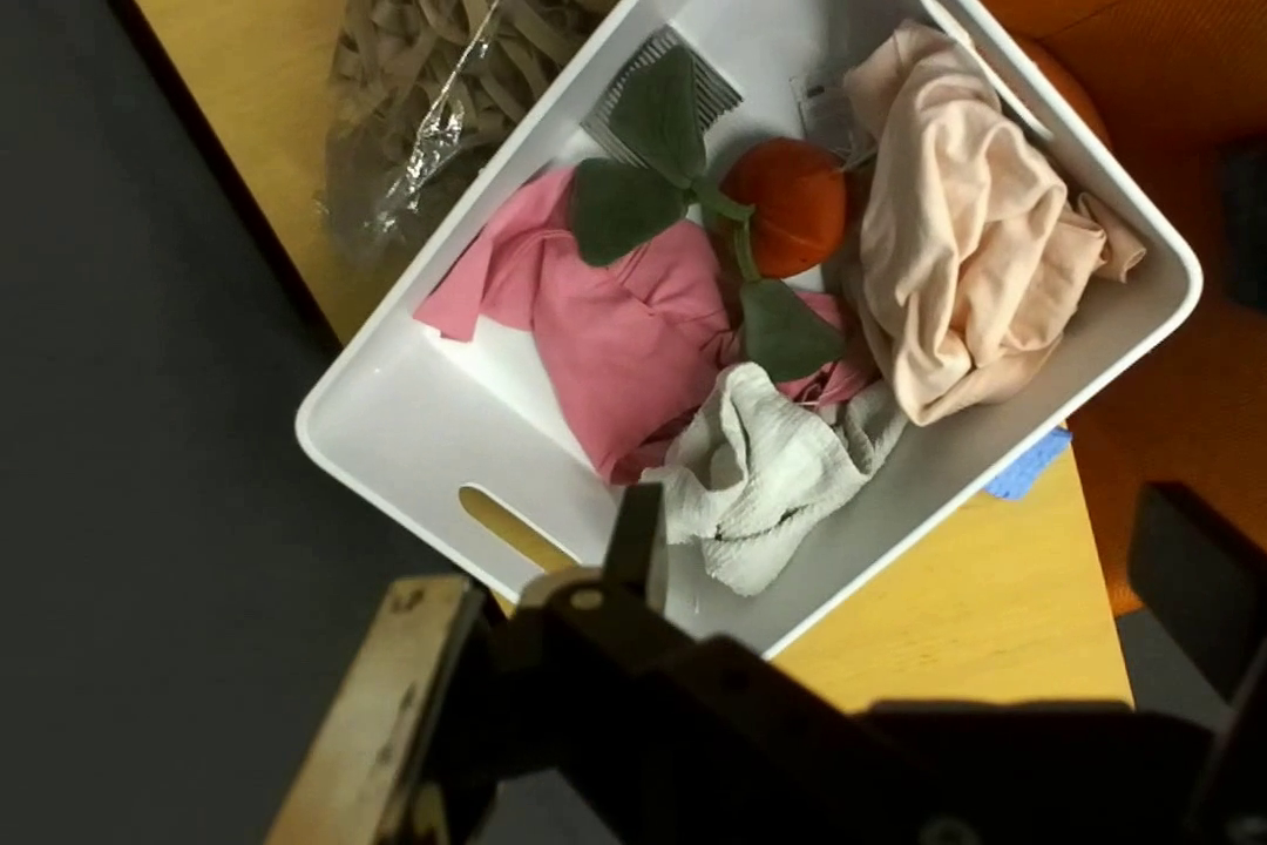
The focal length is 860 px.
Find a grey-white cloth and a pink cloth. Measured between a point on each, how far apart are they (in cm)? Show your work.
Grey-white cloth: at (768, 467), depth ≈ 50.0 cm
Pink cloth: at (628, 320), depth ≈ 55.6 cm
Offset in the image plane ≈ 12.9 cm
Depth offset = 55.6 - 50.0 = 5.6 cm
Total distance = sqrt(offset in the image plane^2 + depth offset^2) = sqrt(12.9^2 + 5.6^2) = 14.1 cm
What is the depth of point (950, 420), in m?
0.516
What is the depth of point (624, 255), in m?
0.532
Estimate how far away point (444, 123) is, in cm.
42.3
